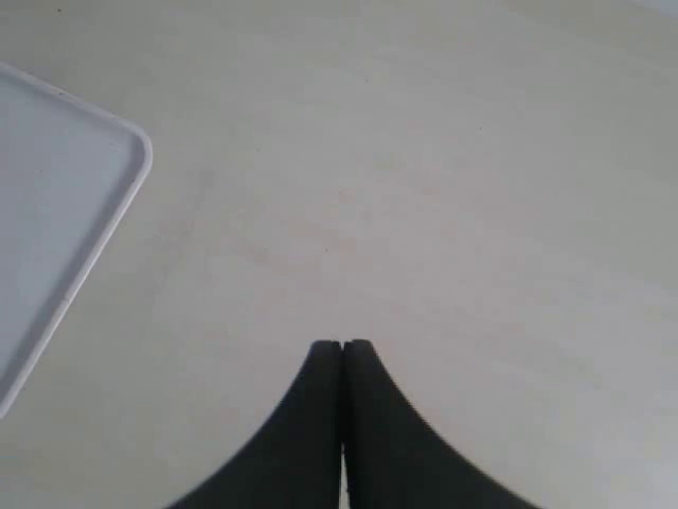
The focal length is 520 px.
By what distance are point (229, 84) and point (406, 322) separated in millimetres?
249

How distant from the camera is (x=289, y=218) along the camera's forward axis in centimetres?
42.6

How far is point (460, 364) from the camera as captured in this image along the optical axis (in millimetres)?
407

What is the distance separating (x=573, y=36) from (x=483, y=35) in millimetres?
83

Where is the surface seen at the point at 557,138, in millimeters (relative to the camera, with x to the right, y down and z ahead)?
(190, -82, 454)

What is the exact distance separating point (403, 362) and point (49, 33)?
0.403 meters

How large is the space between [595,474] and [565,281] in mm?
145

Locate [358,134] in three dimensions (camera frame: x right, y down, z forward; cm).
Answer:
(1.8, -8.5, 44.5)

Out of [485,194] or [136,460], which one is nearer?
[136,460]

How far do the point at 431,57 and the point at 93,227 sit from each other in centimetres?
31.8

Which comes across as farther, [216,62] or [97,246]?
[216,62]

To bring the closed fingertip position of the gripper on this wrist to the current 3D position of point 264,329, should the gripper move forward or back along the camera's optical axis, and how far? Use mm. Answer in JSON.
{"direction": "forward", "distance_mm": 285}

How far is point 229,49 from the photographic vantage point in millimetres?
455

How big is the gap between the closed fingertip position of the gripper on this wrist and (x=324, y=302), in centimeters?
29.3

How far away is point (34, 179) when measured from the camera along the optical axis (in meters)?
0.421

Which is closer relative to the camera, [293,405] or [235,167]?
[293,405]

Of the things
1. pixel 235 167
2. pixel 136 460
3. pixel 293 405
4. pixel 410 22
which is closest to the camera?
pixel 293 405

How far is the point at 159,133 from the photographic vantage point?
0.436m

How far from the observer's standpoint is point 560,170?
44.8 cm

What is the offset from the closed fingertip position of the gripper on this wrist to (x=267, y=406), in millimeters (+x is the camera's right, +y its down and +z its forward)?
(-54, 96, 273)

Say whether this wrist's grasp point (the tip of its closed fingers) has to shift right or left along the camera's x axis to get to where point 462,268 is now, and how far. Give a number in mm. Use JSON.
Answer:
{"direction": "right", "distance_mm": 100}

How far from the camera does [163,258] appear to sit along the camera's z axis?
16.29 inches

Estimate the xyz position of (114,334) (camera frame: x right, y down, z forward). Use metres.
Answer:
(-0.169, 0.077, 0.400)

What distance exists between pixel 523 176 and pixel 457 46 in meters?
0.131

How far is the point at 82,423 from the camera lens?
15.16 inches

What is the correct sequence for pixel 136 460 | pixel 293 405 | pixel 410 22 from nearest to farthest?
1. pixel 293 405
2. pixel 136 460
3. pixel 410 22

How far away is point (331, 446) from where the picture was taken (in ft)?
0.252
